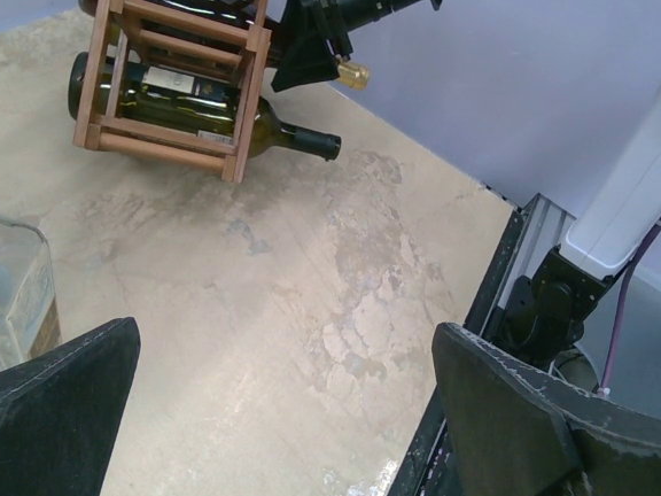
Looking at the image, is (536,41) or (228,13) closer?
(228,13)

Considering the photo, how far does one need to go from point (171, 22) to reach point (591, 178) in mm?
638

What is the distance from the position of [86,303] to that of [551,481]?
1.510 feet

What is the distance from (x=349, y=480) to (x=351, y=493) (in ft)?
0.04

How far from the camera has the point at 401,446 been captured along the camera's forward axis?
1.574 ft

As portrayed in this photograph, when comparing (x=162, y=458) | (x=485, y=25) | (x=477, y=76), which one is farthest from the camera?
(x=477, y=76)

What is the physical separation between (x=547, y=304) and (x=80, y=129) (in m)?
0.46

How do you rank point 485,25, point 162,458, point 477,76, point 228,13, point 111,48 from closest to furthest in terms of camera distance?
point 162,458
point 111,48
point 228,13
point 485,25
point 477,76

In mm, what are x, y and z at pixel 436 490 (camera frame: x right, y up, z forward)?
(98, -226, 463)

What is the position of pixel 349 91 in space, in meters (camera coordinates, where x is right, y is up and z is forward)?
(0.031, 0.263, 0.833)

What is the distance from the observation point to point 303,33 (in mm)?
530

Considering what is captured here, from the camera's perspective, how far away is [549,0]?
64.0 cm

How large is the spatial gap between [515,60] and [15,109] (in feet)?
2.14

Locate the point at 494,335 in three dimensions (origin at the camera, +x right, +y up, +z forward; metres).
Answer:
(0.196, -0.106, 0.604)

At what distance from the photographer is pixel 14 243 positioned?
0.830 ft

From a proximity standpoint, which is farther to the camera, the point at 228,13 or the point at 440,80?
the point at 440,80

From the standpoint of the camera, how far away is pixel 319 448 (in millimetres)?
451

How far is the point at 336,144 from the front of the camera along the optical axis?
0.58m

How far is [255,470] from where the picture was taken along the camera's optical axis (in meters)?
0.42

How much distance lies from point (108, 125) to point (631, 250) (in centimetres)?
46.9

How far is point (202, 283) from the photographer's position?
0.51 meters

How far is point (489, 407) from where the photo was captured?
104mm

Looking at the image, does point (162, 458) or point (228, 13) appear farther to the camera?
point (228, 13)
